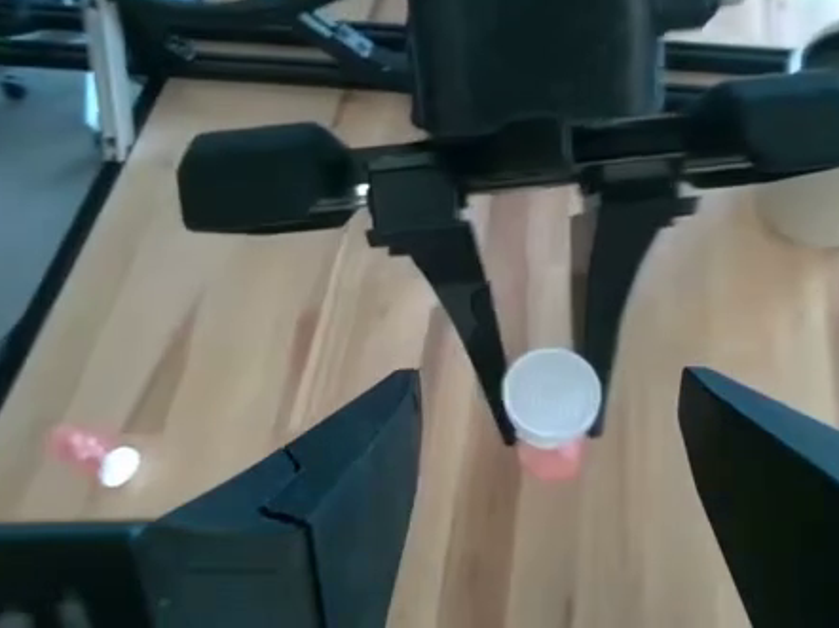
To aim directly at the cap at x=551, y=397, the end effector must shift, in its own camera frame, down.
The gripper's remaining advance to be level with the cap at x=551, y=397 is 5cm.
